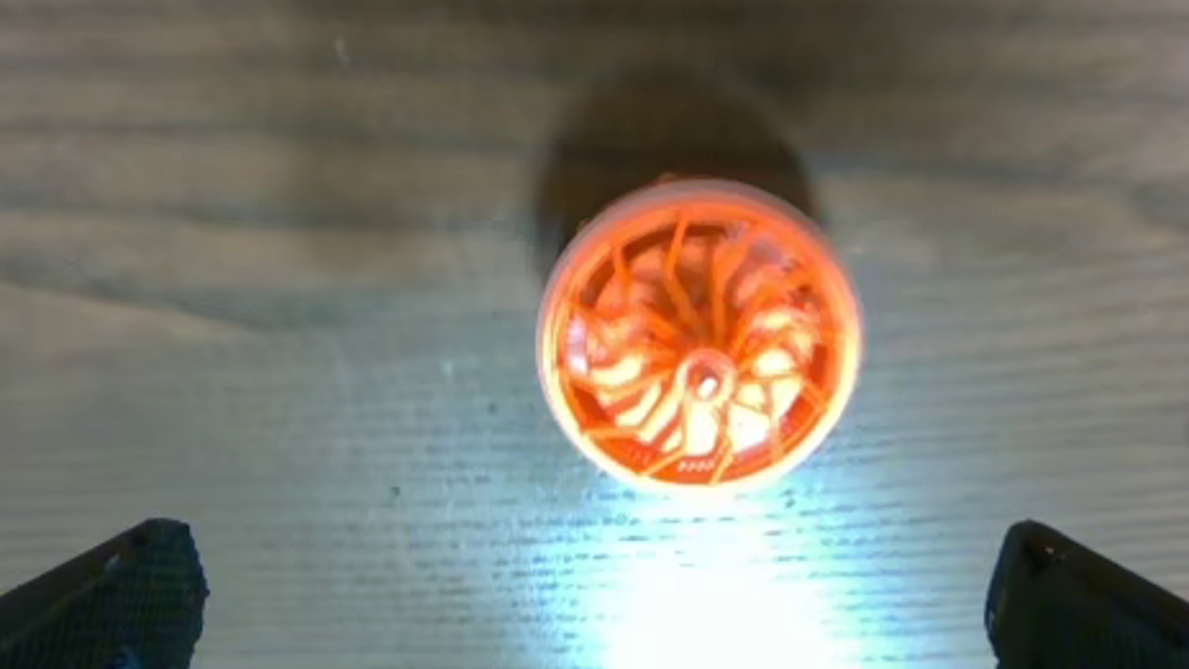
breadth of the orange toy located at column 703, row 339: 5.0 centimetres
